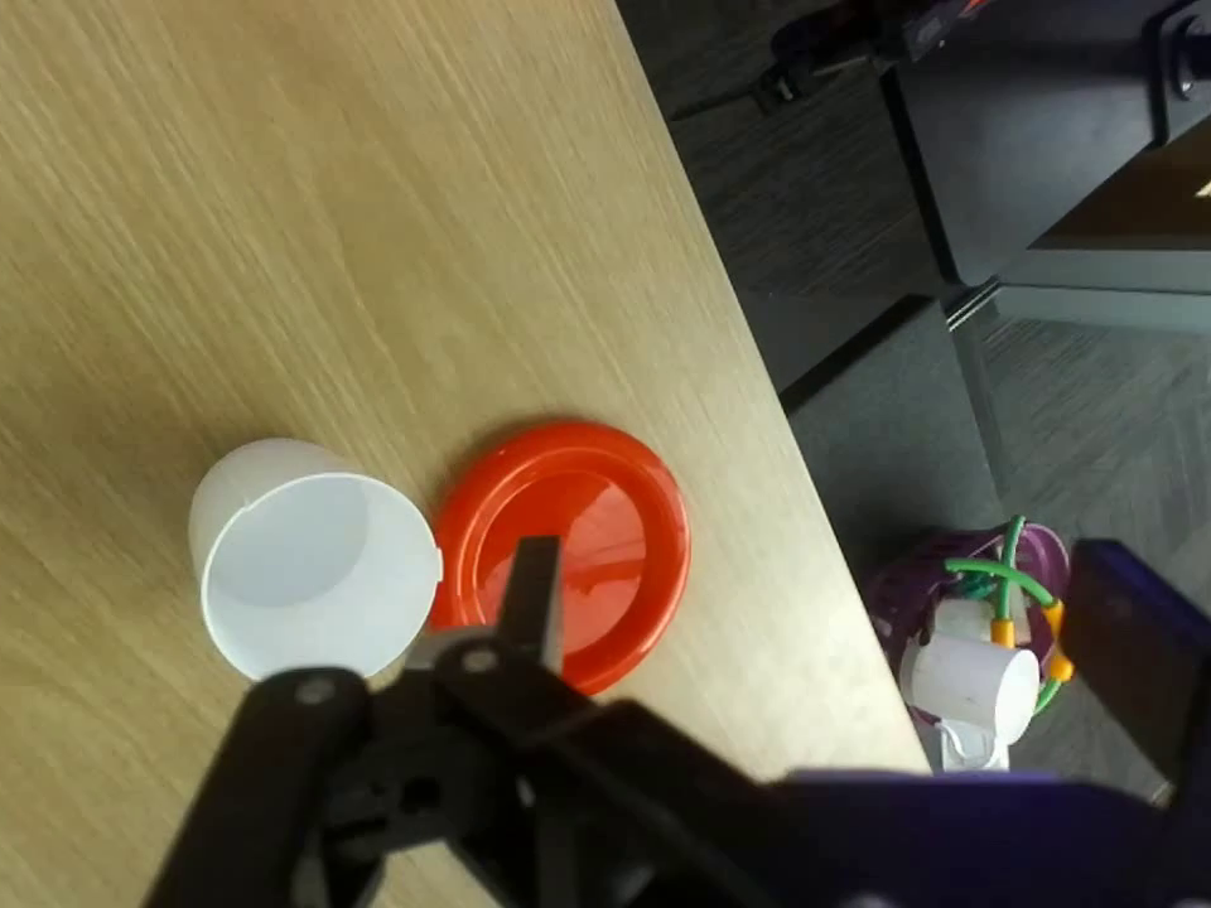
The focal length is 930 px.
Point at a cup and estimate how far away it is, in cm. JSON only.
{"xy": [308, 537], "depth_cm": 35.9}
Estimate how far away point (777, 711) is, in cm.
52.4
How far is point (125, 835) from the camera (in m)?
0.353
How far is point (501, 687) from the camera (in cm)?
11.0
